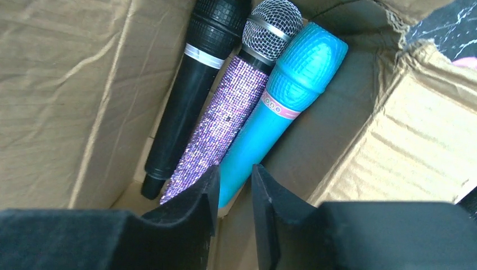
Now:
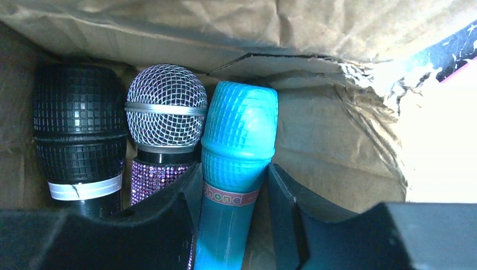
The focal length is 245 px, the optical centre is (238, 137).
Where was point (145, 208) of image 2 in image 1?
on the gripper
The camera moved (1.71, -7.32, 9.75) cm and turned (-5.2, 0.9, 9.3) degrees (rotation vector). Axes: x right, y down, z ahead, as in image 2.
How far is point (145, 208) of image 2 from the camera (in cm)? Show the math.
In image 1: it moves with the camera, so can't triangulate
Depth by eye ≈ 7.8 cm
